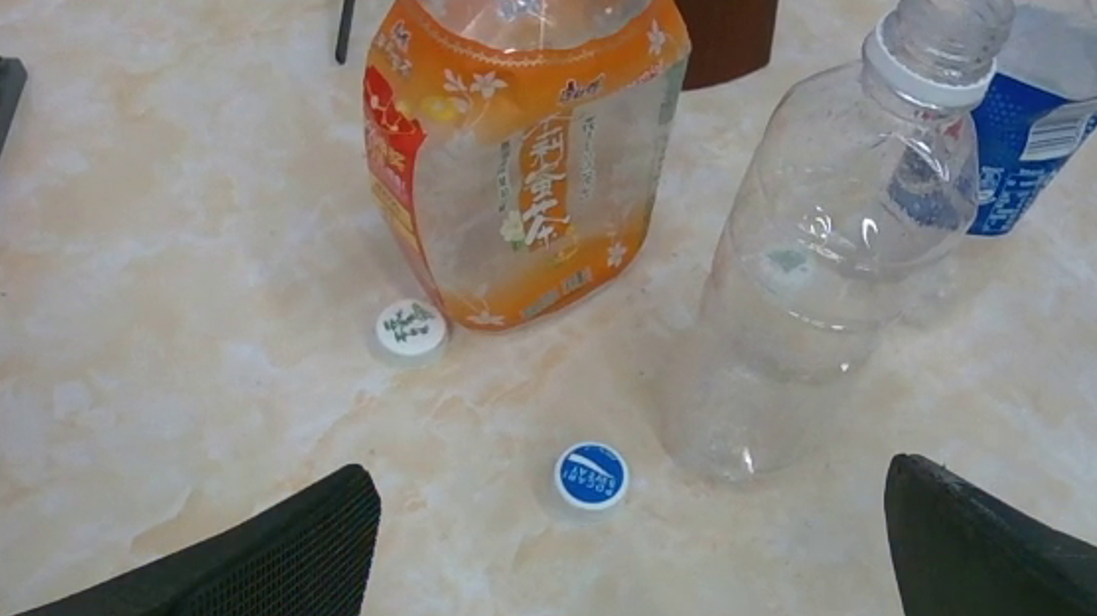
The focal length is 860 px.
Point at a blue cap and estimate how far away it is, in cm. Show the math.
Position in the image: (592, 474)
Edges: (555, 476), (628, 476)
Size in pixels = 628 - 555 = 73 px
Real size: about 2.8 cm
Depth = focal length * real size / size in pixels = 860 * 2.8 / 73 = 33.0 cm
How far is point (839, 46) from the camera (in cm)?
52.5
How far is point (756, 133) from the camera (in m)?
0.470
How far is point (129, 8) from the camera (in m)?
0.456
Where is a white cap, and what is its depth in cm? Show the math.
Position in the image: (413, 326)
Edges: (387, 307), (435, 354)
Size in pixels = sqrt((435 - 387)^2 + (354 - 307)^2) = 67 px
Real size: about 3.0 cm
Depth = focal length * real size / size in pixels = 860 * 3.0 / 67 = 38.5 cm
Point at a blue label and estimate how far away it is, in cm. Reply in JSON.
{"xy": [1034, 127], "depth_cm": 31.5}
